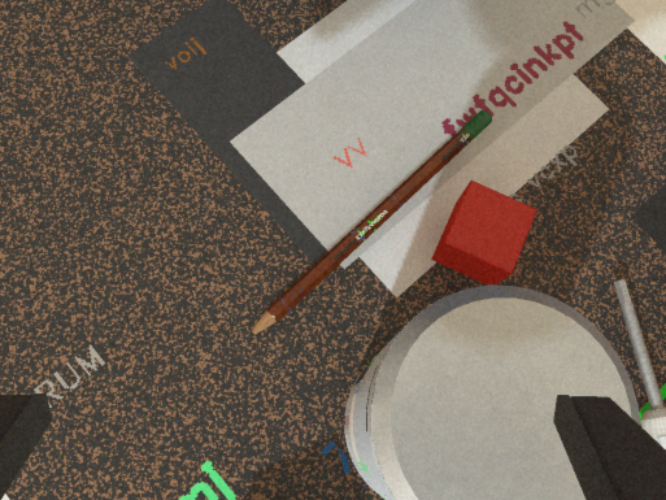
1. camera-to-spot at pixel (x=455, y=191) minus camera-to-can at (x=483, y=421)? No need to be exact.
Around 145 mm deeper.
2. Find the depth of the pencil at (x=371, y=222). No need to be exact.
Maybe 291 mm.
3. Work out which of the block at (x=484, y=234) and the spot at pixel (x=301, y=95) is closer to the camera.
I'd say the block at (x=484, y=234).
4. Is it more than 100 mm from the camera to the spot at pixel (x=196, y=275)? True or false?
True
